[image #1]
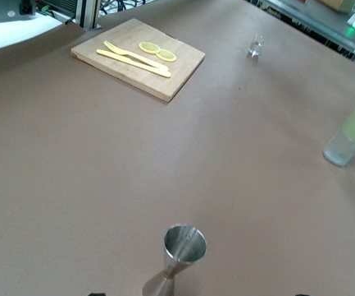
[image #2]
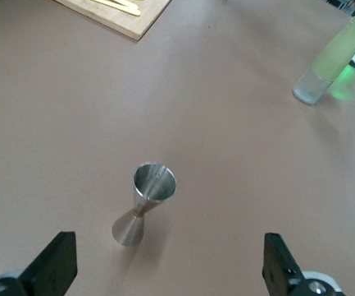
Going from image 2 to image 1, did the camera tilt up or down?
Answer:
Up.
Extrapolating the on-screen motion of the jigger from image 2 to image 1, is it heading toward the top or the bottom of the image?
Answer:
The bottom.
